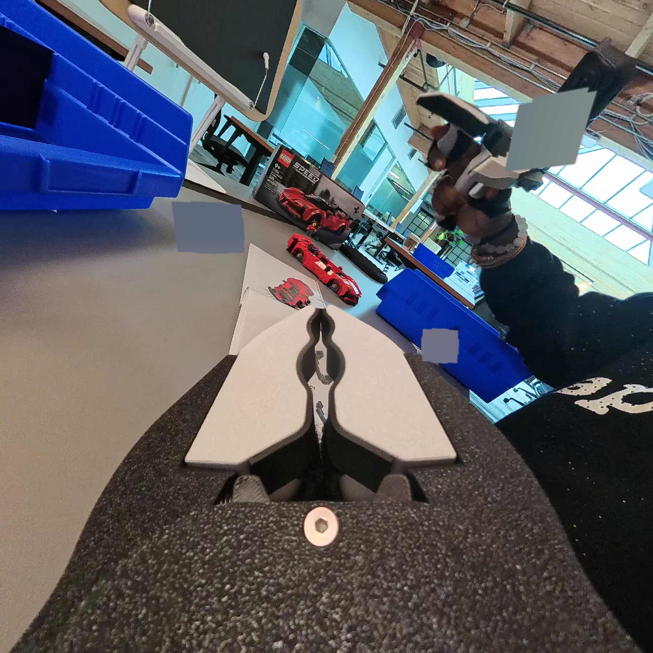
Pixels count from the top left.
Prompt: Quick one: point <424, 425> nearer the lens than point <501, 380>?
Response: Yes.

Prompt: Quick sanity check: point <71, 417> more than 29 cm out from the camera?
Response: No.

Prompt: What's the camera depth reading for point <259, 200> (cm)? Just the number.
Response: 73.1

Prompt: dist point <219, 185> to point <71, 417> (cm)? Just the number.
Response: 59.2

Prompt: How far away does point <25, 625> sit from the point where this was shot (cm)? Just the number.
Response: 7.8

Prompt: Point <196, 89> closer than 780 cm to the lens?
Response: Yes.

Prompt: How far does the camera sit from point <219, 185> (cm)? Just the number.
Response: 59.9

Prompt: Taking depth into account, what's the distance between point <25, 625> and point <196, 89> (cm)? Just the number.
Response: 554.5

